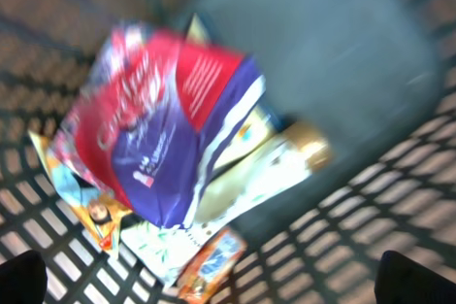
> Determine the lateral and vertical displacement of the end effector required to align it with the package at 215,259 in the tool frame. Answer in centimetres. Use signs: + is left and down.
(-1.0, 13.9)
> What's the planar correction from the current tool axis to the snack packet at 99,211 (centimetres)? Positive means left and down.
(8.9, 8.5)
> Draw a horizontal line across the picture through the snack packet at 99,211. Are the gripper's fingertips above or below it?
below
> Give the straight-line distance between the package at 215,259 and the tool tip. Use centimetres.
20.3
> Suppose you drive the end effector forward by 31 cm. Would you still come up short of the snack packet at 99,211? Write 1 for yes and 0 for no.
0
